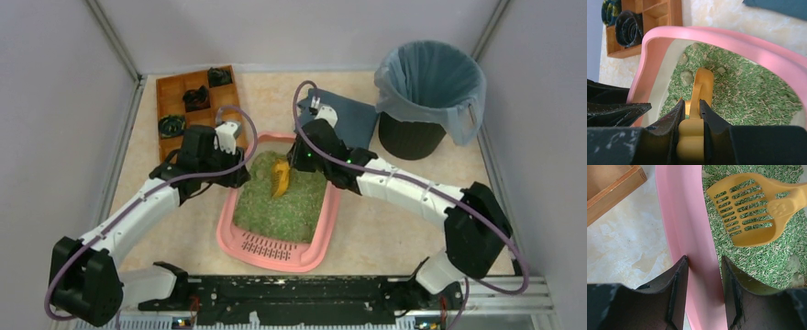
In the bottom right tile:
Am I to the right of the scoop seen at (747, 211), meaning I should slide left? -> no
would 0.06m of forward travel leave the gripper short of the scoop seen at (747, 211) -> yes
